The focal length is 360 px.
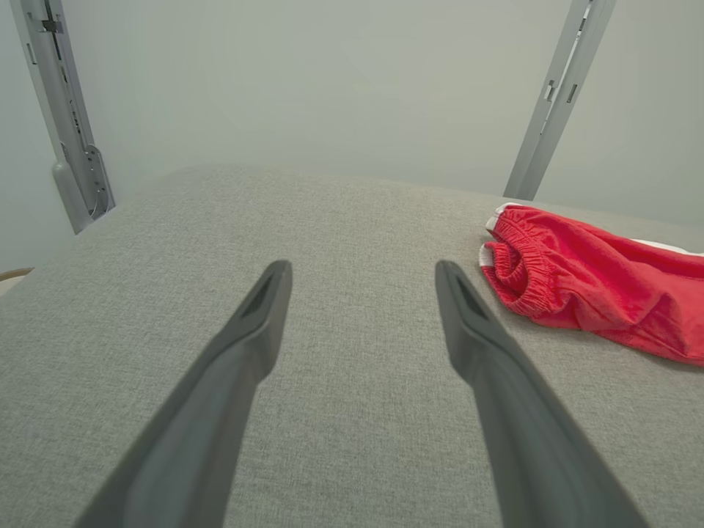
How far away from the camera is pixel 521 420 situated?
0.061 m

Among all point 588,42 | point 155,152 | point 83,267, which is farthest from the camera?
point 155,152

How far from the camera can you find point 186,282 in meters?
0.287

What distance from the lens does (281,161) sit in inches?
31.52

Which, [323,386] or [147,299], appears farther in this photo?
[147,299]

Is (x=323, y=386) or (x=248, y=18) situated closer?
(x=323, y=386)

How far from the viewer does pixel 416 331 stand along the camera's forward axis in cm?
26.8

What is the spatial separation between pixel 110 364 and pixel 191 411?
0.211 m

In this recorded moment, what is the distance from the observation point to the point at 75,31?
2.187 ft

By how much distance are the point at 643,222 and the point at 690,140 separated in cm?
41.8

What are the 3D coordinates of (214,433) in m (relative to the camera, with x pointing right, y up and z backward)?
(-0.024, -0.030, -0.063)

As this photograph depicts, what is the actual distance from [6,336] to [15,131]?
0.544 m

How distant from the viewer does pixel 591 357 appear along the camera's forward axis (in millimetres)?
264

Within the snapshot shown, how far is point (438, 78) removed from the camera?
27.06 inches

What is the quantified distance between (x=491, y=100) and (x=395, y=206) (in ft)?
1.450

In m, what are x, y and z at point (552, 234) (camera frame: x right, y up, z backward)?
(0.176, 0.026, -0.310)

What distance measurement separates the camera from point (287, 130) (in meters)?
0.761

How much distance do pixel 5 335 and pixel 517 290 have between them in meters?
0.379

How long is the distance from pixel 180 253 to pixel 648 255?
441 mm

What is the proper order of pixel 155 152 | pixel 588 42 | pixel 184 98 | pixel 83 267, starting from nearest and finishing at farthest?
pixel 83 267, pixel 588 42, pixel 184 98, pixel 155 152

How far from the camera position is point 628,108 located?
69.4cm

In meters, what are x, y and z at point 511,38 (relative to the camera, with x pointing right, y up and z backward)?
(0.297, 0.420, -0.641)

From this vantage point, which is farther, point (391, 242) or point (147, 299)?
point (391, 242)
